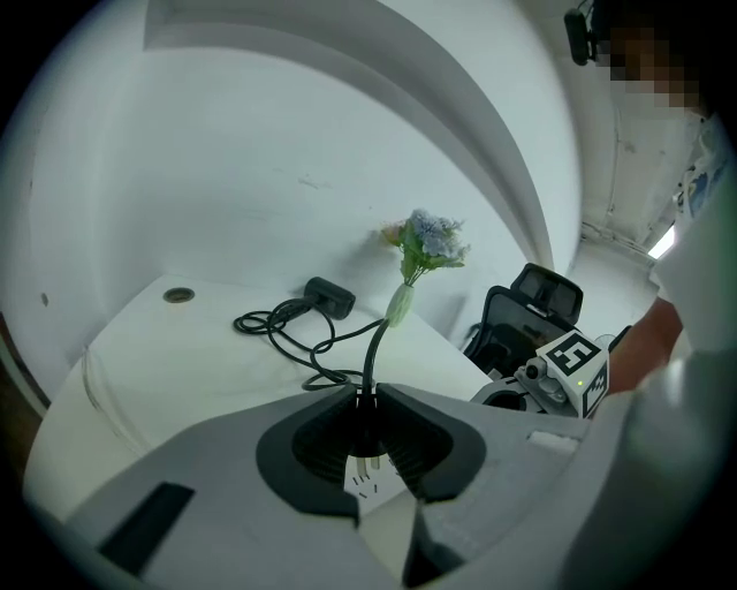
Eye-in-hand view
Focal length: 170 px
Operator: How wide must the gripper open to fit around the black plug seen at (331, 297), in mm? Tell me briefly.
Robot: The span of the black plug seen at (331, 297) from edge to edge is 68 mm.
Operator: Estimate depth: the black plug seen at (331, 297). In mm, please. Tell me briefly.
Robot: The black plug seen at (331, 297) lies at roughly 408 mm from the camera.
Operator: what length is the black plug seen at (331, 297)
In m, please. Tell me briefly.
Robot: Physically, the black plug seen at (331, 297) is about 0.126 m in length.
